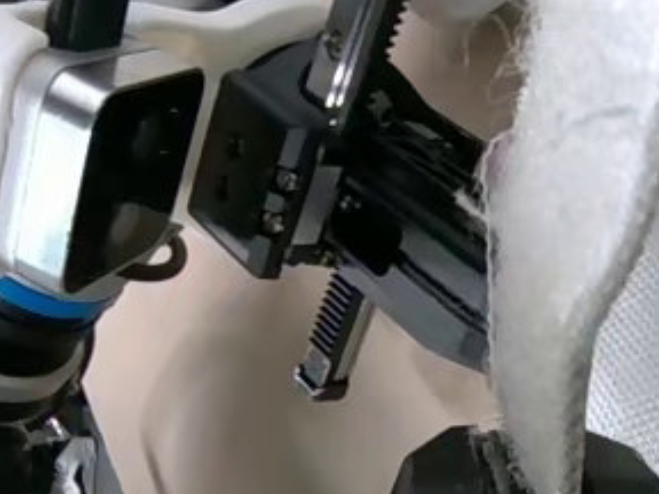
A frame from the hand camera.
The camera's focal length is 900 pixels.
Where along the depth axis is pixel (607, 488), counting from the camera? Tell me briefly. 69mm from the camera.
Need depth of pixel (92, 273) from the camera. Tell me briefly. Roughly 178mm.
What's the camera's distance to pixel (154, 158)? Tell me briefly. I'd estimate 183mm.
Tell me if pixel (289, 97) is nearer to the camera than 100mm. No.
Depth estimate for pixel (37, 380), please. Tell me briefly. Somewhere near 315mm.
